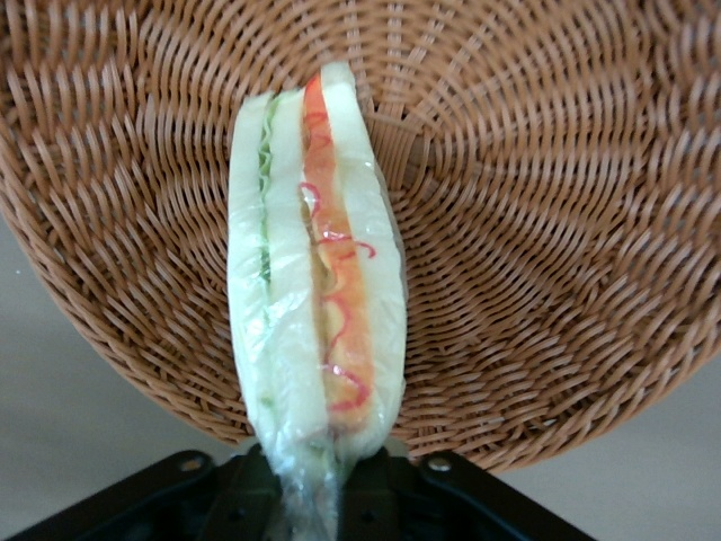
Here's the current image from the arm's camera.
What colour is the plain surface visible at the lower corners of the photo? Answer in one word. Grey
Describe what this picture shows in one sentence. A black gripper holds a plastic-wrapped hot dog-style sandwich with a sausage and red sauce over a brown wicker basket.
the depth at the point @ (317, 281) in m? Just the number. 0.121
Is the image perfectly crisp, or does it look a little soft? The image looks a little soft rather than perfectly crisp.
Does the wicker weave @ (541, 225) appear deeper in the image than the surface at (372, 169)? Yes
